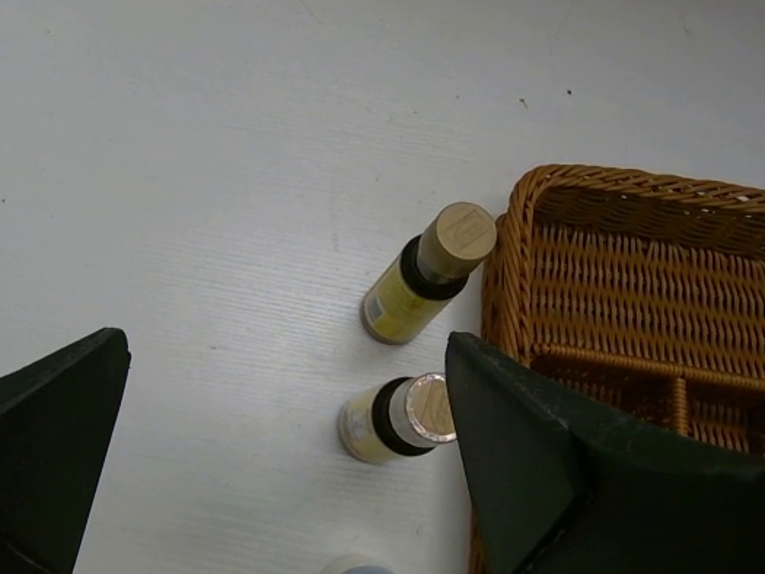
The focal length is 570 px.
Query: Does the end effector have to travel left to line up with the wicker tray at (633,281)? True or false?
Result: False
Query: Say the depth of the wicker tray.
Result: 404 millimeters
